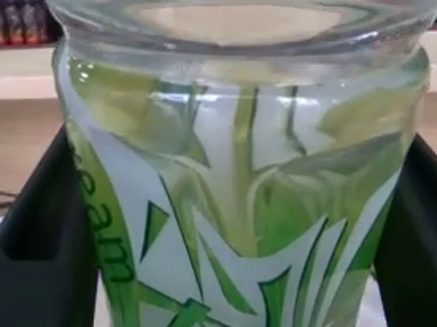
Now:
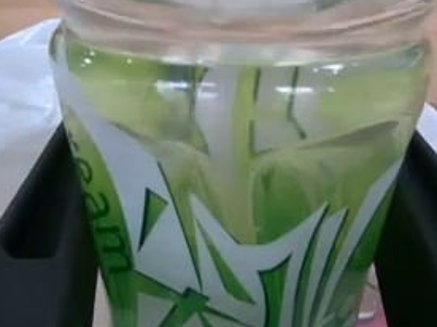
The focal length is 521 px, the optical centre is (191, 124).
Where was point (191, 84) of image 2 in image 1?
moved
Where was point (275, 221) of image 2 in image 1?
moved
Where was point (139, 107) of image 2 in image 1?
moved
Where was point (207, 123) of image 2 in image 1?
moved
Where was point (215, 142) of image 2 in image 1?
moved
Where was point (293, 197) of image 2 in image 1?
moved
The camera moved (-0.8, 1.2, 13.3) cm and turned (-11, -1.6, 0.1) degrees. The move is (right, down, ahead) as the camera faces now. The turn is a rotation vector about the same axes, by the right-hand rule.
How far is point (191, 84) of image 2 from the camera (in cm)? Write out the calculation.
Match in image 1: it moved, so can't triangulate
Estimated depth ≈ 7.4 cm
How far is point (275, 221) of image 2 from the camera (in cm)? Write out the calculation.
Match in image 1: it moved, so can't triangulate
Estimated depth ≈ 8.0 cm
